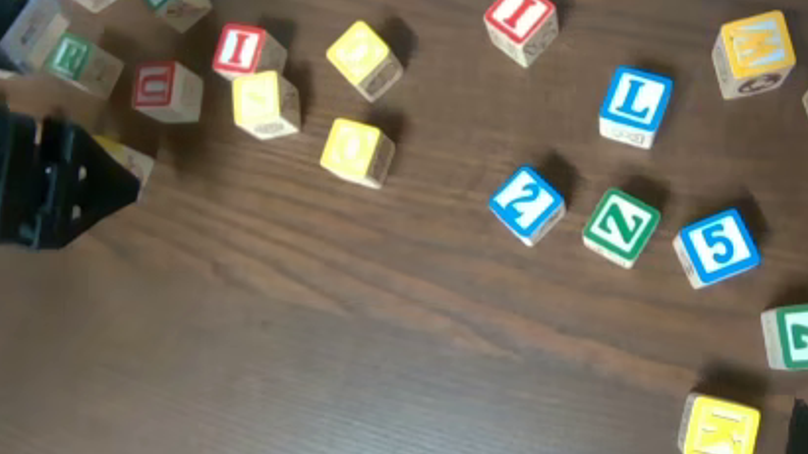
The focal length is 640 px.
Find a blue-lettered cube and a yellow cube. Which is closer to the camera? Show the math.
Blue-lettered cube: pixel (525, 205), depth ≈ 33.8 cm
Yellow cube: pixel (718, 431), depth ≈ 30.4 cm
Depths: 30.4 < 33.8
Closer to the camera: yellow cube
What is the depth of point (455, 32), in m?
0.392
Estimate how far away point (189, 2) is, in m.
0.422
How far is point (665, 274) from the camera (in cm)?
34.7
